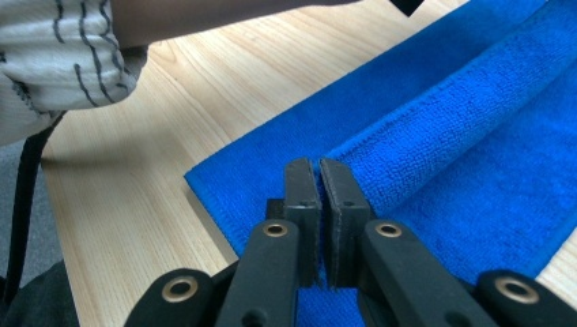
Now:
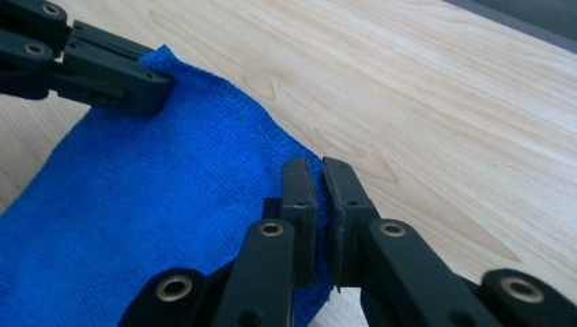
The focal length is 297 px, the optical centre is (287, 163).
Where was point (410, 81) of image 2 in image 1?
out of view
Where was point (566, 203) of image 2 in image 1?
out of view
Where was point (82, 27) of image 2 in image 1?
moved
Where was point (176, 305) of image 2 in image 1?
on the gripper
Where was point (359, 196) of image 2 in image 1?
on the gripper
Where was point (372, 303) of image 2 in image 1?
on the gripper
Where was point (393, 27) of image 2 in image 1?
out of view
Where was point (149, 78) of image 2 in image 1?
out of view
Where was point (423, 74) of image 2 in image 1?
out of view
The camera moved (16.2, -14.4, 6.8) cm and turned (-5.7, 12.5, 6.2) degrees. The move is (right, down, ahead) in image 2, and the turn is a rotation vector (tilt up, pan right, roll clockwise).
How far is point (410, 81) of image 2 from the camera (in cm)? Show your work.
Same point in image 1: out of view, so can't triangulate
Depth ≈ 21.7 cm
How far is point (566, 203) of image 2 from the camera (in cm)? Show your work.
Same point in image 1: out of view, so can't triangulate
Depth ≈ 16.9 cm
